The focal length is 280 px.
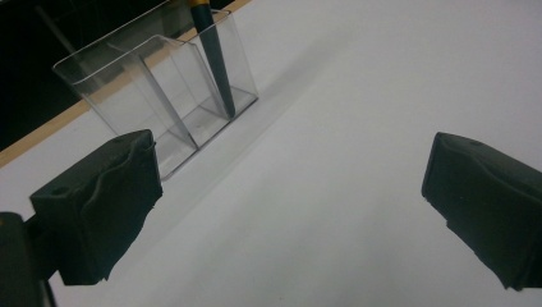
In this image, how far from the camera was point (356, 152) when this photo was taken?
204 millimetres

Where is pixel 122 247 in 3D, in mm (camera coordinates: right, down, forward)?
(-39, 24, 72)

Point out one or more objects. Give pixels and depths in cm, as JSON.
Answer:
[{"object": "holder", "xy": [159, 96], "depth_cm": 20.4}]

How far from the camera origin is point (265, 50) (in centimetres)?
35.2

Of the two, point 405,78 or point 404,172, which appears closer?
point 404,172

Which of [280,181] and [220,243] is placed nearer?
[220,243]

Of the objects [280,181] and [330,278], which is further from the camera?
[280,181]

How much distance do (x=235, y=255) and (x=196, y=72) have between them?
0.459ft

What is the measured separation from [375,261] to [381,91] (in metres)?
0.15

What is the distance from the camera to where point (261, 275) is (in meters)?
0.16

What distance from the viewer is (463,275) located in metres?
0.14

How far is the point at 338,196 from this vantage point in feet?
0.60

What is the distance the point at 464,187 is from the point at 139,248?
197 millimetres

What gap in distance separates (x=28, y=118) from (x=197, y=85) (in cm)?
169.8

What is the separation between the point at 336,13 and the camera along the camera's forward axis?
0.37 m

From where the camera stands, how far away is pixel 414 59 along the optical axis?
0.862 feet

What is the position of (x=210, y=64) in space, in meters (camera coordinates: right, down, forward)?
(-0.049, -0.072, 0.224)

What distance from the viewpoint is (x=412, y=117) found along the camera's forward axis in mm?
214
